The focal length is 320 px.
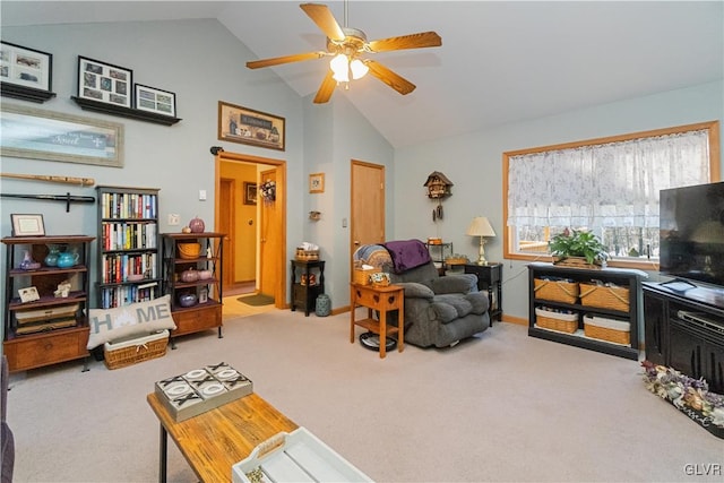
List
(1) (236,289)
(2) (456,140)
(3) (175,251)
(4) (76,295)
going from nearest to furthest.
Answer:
1. (4) (76,295)
2. (3) (175,251)
3. (2) (456,140)
4. (1) (236,289)

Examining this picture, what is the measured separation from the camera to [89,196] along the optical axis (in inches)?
121

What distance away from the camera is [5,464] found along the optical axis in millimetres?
1117

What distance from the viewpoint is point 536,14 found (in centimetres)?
269

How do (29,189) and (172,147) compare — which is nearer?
(29,189)

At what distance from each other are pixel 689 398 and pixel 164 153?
4.91 metres

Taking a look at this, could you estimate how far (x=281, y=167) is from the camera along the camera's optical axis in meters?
4.71

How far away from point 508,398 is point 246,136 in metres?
4.04

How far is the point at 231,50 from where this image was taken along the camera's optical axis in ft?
13.4

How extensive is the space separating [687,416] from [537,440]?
3.54 ft

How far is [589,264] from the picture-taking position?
324cm

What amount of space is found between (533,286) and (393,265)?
155 centimetres

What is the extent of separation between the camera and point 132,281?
10.2ft

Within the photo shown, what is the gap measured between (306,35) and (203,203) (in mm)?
2289

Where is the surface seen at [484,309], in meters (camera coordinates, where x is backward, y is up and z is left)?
(-3.39, -0.71, -1.28)

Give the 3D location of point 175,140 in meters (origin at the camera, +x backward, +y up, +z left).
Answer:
(-3.65, 1.13, 2.09)

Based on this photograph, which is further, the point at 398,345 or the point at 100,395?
the point at 398,345

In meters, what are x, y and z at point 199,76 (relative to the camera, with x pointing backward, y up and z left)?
(-3.80, 1.93, 1.90)

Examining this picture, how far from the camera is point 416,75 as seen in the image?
3.80 metres

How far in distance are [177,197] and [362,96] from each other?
8.91 ft

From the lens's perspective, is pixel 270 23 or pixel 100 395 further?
pixel 270 23

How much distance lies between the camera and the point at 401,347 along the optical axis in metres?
3.10

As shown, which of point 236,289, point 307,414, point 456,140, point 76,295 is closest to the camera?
point 307,414
